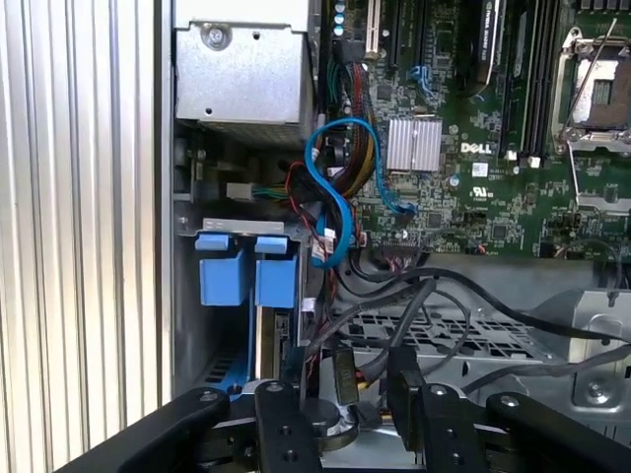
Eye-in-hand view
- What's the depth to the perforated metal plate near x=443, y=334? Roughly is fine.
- Around 32 cm.
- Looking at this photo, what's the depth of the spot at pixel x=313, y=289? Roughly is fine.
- The camera is 28 cm from the spot at pixel x=313, y=289.
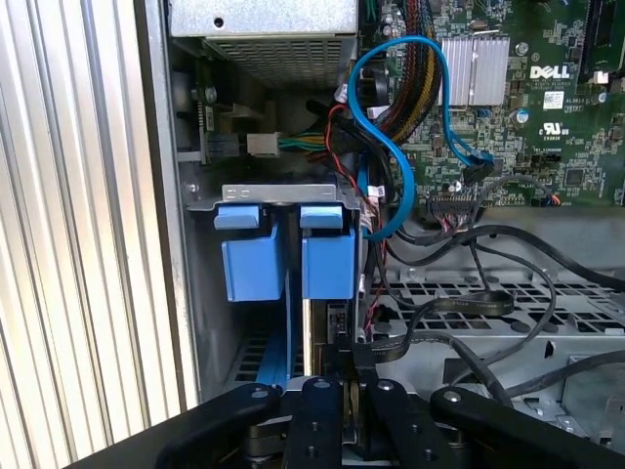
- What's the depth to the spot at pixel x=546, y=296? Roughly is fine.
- Around 27 cm.
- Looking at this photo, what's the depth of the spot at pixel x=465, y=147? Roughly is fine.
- The camera is 27 cm from the spot at pixel x=465, y=147.
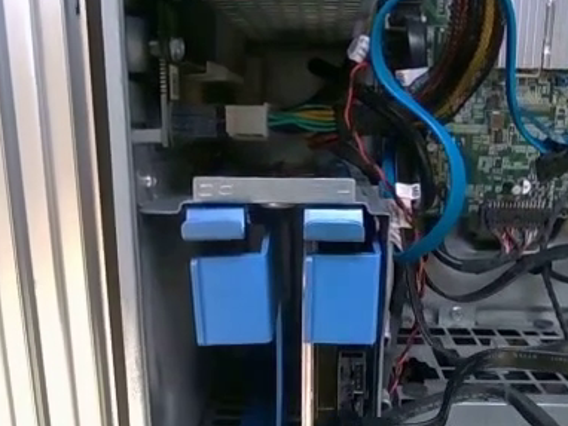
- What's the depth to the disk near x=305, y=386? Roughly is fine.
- Around 18 cm.
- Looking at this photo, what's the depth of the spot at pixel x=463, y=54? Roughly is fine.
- The camera is 22 cm from the spot at pixel x=463, y=54.
